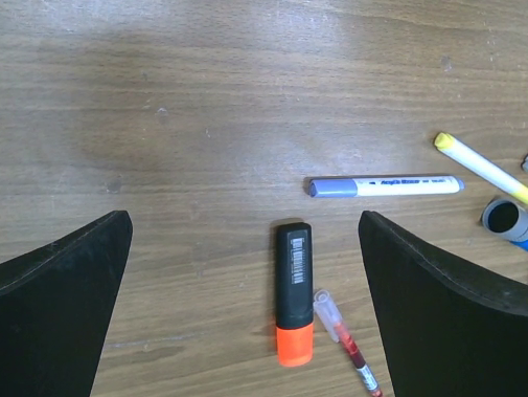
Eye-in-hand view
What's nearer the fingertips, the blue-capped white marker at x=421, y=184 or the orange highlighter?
the orange highlighter
